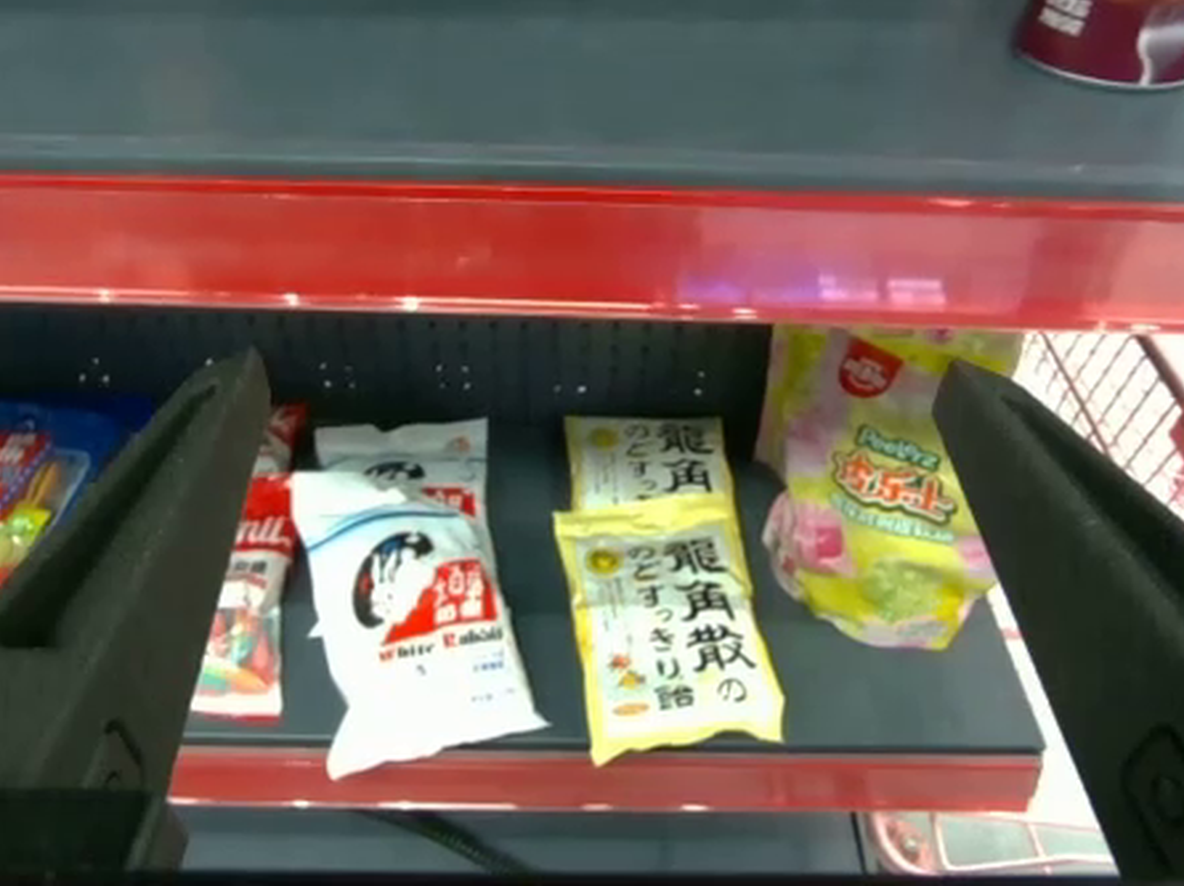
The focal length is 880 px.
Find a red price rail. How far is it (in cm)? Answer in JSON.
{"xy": [492, 237], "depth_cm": 25.6}
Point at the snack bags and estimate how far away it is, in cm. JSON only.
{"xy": [415, 608], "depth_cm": 54.2}
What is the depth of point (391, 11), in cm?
33.8
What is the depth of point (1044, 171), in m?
0.25
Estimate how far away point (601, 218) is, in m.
0.25
